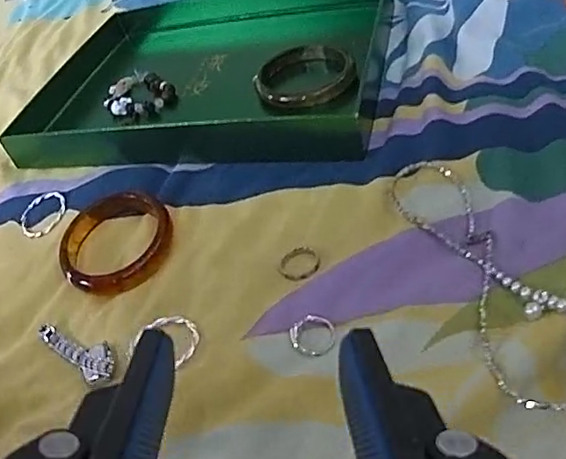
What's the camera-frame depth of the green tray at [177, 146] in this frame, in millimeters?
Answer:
About 356 mm from the camera.
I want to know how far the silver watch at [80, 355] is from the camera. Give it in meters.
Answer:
The silver watch at [80, 355] sits about 0.27 m away.
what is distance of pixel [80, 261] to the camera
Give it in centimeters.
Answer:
Roughly 33 cm from the viewpoint.
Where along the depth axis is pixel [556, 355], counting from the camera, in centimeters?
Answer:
Approximately 19 cm.
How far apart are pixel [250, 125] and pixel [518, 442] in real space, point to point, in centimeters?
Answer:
It comes to 23 cm.
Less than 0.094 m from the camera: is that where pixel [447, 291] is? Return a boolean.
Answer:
false
